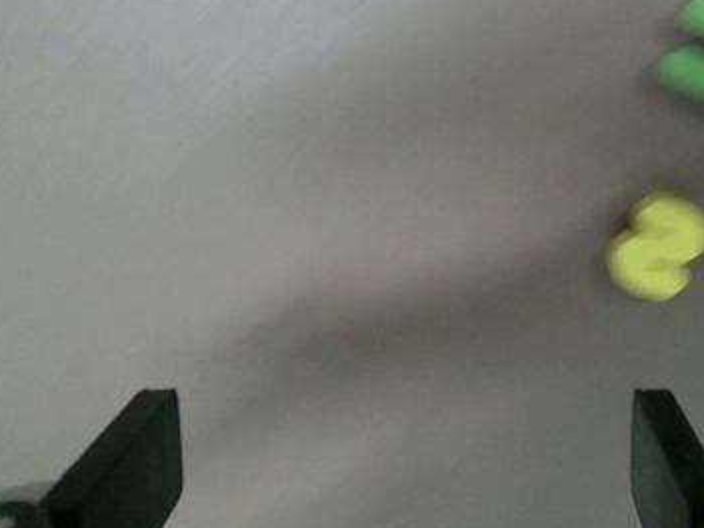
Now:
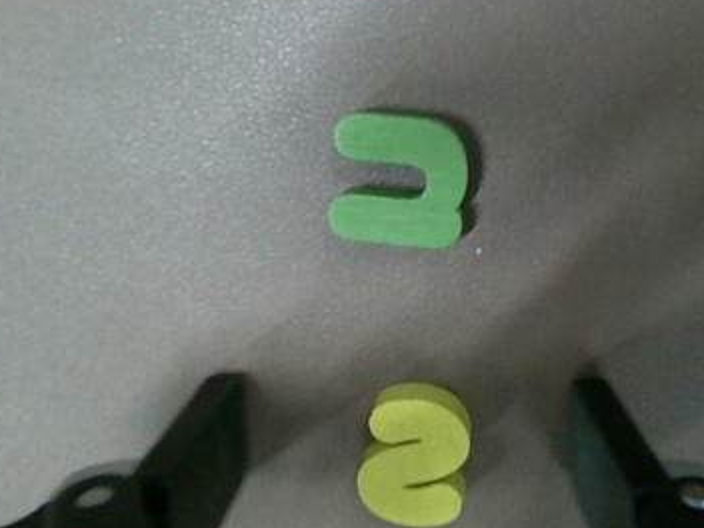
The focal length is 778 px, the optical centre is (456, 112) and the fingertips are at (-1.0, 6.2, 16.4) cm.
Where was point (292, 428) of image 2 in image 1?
[569, 208]
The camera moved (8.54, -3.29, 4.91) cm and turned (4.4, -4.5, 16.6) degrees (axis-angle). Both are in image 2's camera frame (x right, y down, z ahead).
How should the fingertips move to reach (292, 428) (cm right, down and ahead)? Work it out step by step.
Match in image 1: (569, 208)
Lens distortion: small
With the camera's turn undone = (569, 208) rotated by (-4.4, 4.5, -16.6) degrees = (665, 224)
Parallax in x = 665 - 292 = 373 px
Pixels from centre = 665 - 456 = 209 px
Depth = (focal length * move right - pixels from centre * move ahead) / parallax = (778 * 8.54 - 209 * 4.91) / 373 = (6644.12 - 1026.19) / 373 = 5617.93 / 373 = 15.1 cm
Right of the camera = (x - centre x) * depth / focal length = (292 - 456) * 15.1 / 778 = -3.2 cm
Down from the camera = (y - centre y) * depth / focal length = (428 - 112) * 15.1 / 778 = 6.1 cm
Offset = (right, down, depth) - fingertips = (-3.2, 6.1, 15.1) - (-1.0, 6.2, 16.4) = (-2.2, -0.1, -1.3) cm
Is that point where the fingertips would close? maybe
